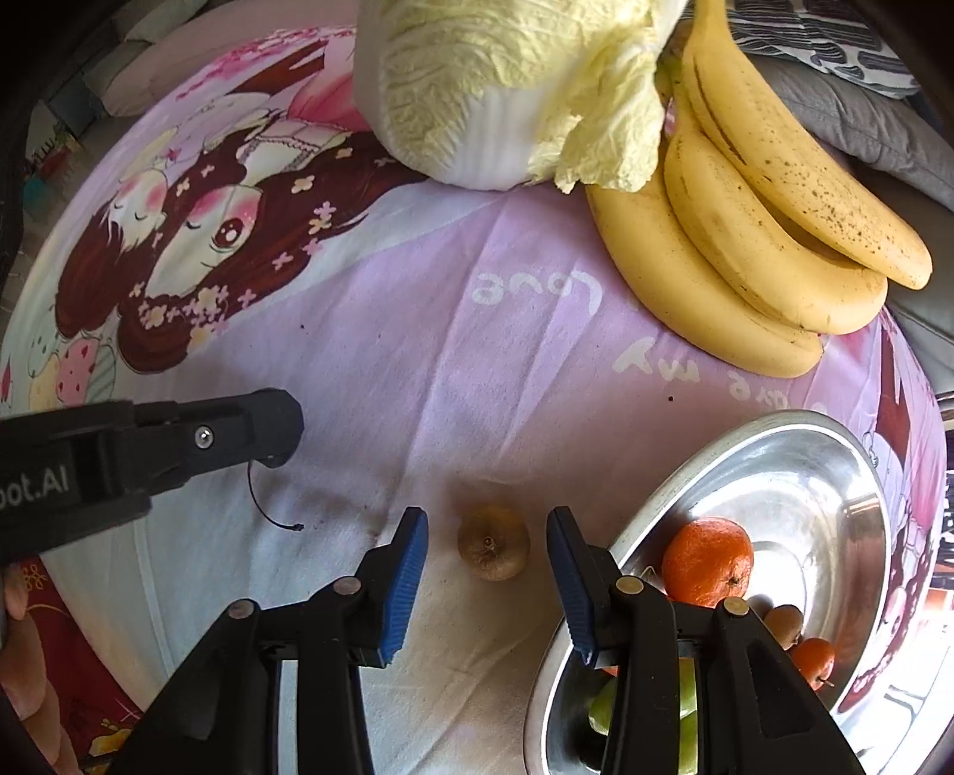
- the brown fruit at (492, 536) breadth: 25 millimeters
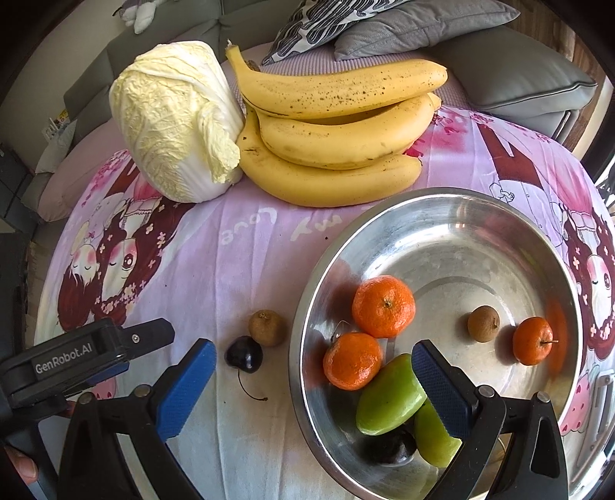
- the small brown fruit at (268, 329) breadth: 29 millimeters
